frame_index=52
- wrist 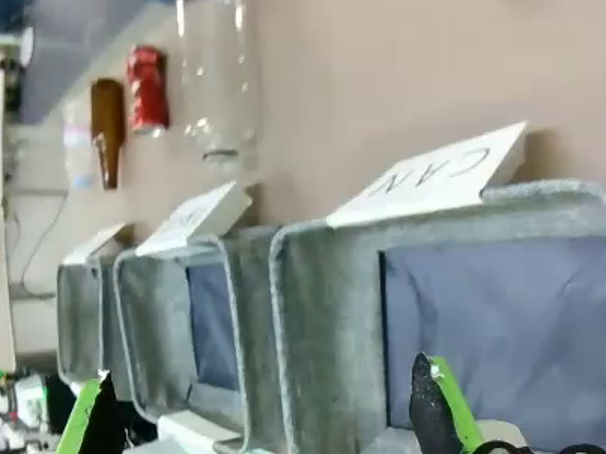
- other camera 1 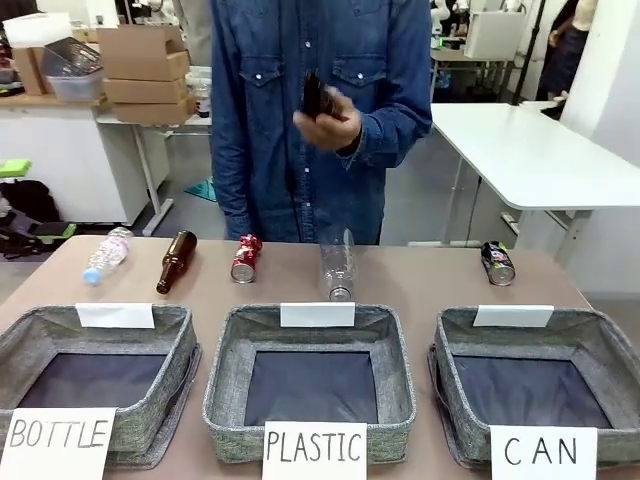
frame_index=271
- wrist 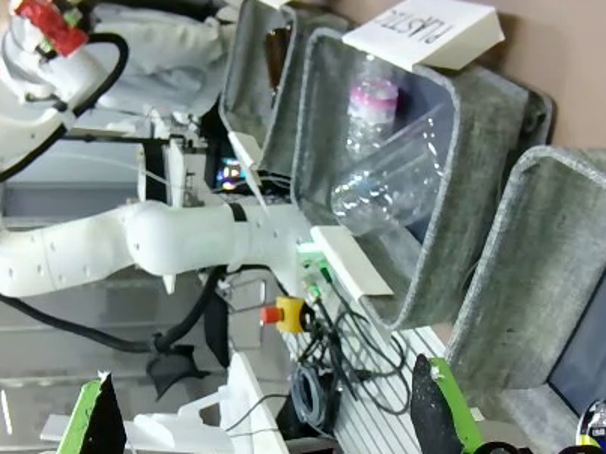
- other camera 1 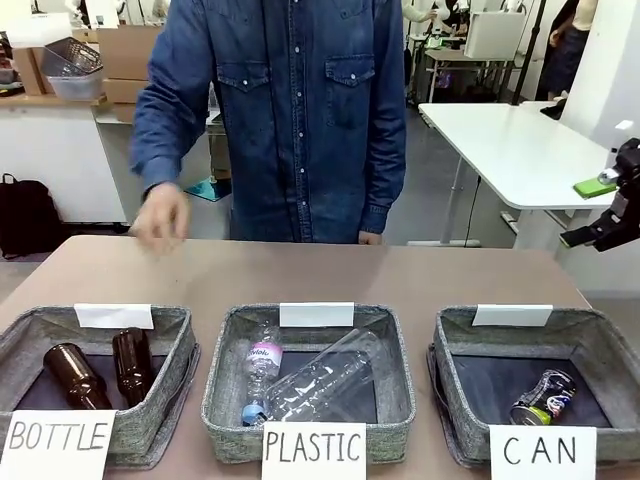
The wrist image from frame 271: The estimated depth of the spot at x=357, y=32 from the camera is 0.51 meters.
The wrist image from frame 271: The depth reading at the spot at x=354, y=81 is 0.59 meters.
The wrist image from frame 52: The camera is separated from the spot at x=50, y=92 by 3.78 meters.
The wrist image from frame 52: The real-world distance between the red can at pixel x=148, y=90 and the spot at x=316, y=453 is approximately 0.56 meters.
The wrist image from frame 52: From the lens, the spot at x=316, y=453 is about 0.45 meters away.
